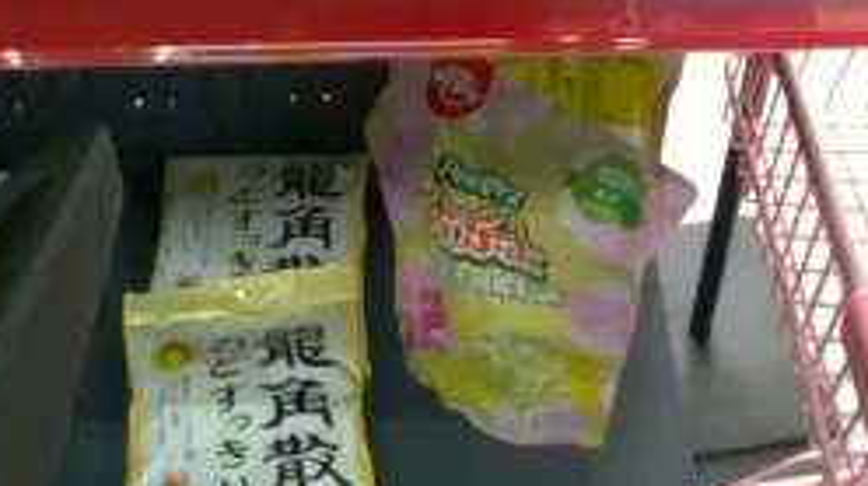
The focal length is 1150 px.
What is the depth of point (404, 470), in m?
0.615
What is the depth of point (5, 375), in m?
0.093
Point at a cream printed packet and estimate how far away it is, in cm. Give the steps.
Pixel: (243, 417)
Opposite edges: (130, 449), (363, 427)
Apparent size = sqrt((363 - 130)^2 + (449 - 427)^2) = 234 px
Real size: about 12.3 cm
Depth = focal length * real size / apparent size = 1150 * 12.3 / 234 = 60.4 cm
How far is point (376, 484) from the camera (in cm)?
61.0
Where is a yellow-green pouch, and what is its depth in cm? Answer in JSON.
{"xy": [512, 243], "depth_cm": 54.0}
